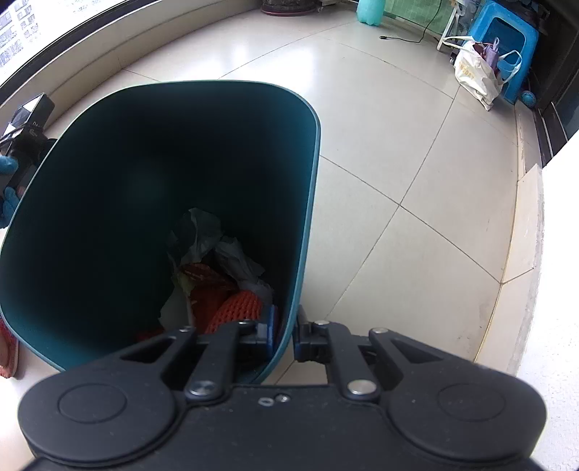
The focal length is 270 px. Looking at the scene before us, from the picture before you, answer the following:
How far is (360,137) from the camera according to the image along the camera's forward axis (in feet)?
1.869

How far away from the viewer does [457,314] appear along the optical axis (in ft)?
1.337

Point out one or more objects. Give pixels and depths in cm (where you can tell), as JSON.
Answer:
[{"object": "orange foam net", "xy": [237, 308]}, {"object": "big teal bin", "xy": [307, 203]}, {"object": "black cable", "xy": [418, 41]}, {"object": "raised white ledge", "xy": [524, 232]}, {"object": "blue stool", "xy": [510, 43]}, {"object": "white tote", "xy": [474, 72], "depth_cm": 66.0}]

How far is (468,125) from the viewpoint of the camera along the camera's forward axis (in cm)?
64.2

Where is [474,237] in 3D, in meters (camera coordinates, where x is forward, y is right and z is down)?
(0.476, 0.392, -0.017)

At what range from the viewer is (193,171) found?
272 mm

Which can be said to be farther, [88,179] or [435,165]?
[435,165]

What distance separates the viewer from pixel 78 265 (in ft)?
0.655

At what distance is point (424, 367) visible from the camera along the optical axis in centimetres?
6.2

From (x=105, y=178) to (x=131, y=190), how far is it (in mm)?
37

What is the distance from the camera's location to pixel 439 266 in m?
0.447

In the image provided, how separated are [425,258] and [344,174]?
22.7 cm

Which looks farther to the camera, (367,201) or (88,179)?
(367,201)

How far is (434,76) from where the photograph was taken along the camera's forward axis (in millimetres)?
756

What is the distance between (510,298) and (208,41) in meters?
1.223

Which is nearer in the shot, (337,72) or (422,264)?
(422,264)

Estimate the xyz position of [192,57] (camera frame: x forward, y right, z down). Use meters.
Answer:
(0.729, -0.341, -0.656)

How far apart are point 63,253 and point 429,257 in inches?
21.19
